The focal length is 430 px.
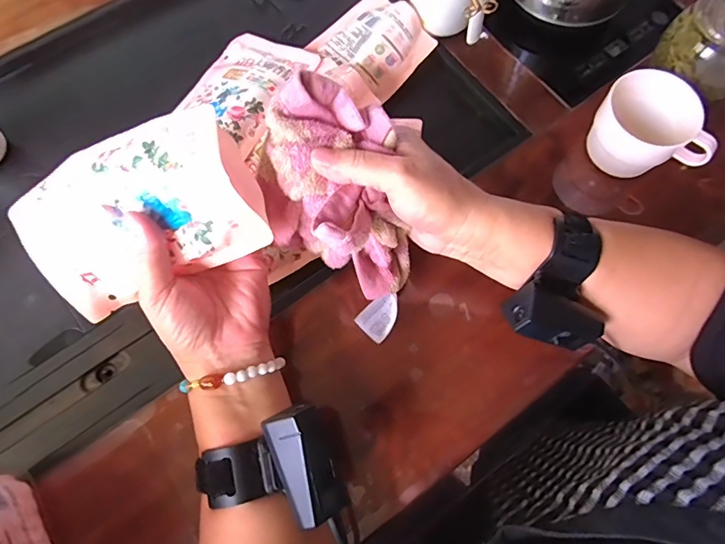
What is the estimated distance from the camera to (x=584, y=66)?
0.462m

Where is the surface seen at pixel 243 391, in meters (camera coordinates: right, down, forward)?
(-0.080, 0.081, 0.295)

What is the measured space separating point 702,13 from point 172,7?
53.1 centimetres

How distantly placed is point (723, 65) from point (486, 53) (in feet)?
0.712

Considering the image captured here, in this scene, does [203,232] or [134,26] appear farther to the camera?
[134,26]

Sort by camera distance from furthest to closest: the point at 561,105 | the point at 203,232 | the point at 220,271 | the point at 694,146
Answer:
the point at 561,105
the point at 694,146
the point at 220,271
the point at 203,232

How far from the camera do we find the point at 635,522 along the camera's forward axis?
8.81 inches

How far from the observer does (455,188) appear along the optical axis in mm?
286

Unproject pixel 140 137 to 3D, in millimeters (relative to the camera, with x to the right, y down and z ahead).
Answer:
(-138, -84, 280)

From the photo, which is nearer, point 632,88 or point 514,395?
point 514,395

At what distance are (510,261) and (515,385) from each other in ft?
0.361

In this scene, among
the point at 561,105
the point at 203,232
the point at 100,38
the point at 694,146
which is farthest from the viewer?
the point at 100,38

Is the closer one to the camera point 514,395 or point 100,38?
point 514,395

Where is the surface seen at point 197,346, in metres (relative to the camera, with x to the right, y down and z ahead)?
(-0.107, 0.049, 0.287)

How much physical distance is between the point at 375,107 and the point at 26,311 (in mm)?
354

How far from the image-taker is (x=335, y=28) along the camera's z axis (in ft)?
1.549

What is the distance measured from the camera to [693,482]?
8.85 inches

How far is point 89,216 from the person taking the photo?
0.974 ft

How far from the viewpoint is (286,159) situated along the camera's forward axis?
0.280m

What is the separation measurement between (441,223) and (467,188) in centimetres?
3.1

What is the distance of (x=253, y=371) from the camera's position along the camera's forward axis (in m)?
0.297

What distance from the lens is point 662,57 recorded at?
0.413 meters

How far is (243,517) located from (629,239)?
12.52 inches
